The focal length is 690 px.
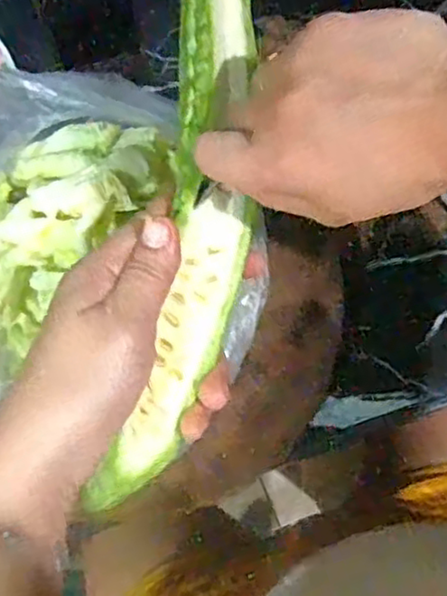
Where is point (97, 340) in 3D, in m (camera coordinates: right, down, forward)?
(-0.049, 0.016, 0.267)

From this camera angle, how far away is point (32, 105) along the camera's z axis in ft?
1.338

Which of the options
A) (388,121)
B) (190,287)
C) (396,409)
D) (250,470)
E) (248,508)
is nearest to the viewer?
(388,121)

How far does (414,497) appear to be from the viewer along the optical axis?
56.3 centimetres

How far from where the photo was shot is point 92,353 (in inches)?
10.48

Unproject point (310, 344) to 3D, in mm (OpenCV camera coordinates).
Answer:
(57, 30, 451)

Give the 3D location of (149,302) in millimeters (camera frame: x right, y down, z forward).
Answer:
(-31, 2, 284)

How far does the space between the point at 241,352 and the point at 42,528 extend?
175 mm

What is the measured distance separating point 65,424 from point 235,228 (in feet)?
0.387

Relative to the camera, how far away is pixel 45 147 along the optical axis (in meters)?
0.434

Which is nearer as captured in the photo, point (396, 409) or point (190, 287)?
point (190, 287)

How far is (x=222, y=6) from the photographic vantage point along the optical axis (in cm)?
32.0

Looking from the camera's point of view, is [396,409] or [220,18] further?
[396,409]

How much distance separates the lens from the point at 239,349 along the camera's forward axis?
41.4cm

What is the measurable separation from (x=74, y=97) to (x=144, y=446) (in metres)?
0.215

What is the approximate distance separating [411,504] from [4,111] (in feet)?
1.395

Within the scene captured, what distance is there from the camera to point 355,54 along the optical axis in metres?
0.262

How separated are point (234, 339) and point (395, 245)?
0.166m

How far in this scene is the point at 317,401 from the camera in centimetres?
45.7

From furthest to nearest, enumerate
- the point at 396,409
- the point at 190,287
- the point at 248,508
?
1. the point at 248,508
2. the point at 396,409
3. the point at 190,287

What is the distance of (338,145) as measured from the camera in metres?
0.264

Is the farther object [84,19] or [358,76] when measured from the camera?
[84,19]

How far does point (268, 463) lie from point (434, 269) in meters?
0.192
